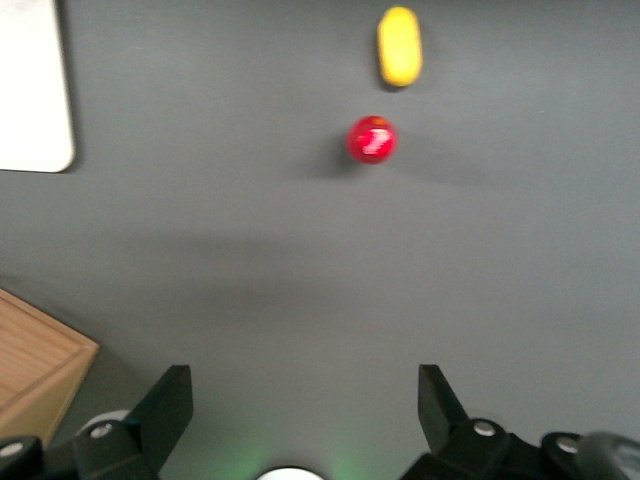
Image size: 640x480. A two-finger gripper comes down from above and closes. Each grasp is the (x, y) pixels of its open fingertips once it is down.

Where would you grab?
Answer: [[366, 174], [381, 113]]

